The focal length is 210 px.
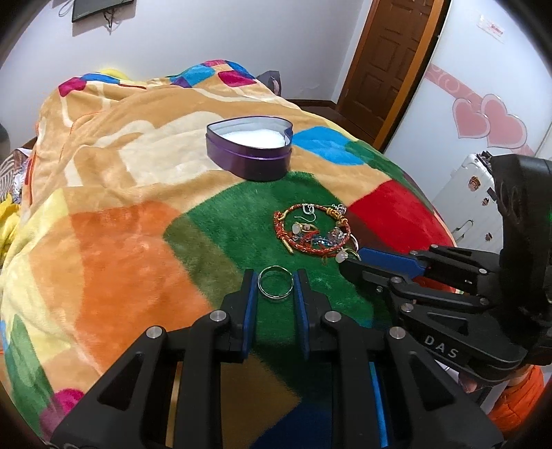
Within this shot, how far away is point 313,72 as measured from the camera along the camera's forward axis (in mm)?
1559

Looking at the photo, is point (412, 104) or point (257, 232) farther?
point (412, 104)

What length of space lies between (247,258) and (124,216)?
0.364ft

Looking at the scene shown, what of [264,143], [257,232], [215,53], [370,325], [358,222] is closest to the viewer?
[370,325]

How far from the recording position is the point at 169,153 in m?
0.211

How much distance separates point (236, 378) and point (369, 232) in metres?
0.156

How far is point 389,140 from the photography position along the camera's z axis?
104.8 cm

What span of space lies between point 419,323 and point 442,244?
6.97 inches

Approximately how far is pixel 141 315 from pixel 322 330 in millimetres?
88

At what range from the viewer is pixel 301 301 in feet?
0.297

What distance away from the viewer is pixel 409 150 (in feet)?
3.142

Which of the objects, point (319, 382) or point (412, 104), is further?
point (412, 104)

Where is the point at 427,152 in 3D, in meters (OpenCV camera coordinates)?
(0.795, -0.368, 0.864)

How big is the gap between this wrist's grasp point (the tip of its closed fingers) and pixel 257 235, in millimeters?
40

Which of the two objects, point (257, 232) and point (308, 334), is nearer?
point (308, 334)

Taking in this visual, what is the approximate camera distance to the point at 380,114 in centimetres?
153.9

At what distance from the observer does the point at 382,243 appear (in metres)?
0.172

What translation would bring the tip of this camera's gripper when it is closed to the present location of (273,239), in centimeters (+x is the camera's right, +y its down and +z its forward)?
(-0.2, -2.2, 2.7)

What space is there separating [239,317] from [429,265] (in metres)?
0.141

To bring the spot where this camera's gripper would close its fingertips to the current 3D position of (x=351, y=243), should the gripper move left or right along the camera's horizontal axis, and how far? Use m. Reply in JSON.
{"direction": "right", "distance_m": 0.062}

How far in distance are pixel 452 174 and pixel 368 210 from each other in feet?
2.335

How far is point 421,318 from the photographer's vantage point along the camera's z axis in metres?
0.075

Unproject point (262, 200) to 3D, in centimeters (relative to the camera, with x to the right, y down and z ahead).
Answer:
(-1.3, -2.0, 18.3)

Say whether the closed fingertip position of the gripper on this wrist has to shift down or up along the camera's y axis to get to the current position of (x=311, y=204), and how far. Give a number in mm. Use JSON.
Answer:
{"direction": "up", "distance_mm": 51}

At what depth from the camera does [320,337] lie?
2.79 inches

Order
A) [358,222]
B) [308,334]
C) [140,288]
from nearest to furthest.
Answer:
[308,334]
[140,288]
[358,222]

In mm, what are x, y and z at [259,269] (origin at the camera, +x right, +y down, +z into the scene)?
(-12, 31, 139)
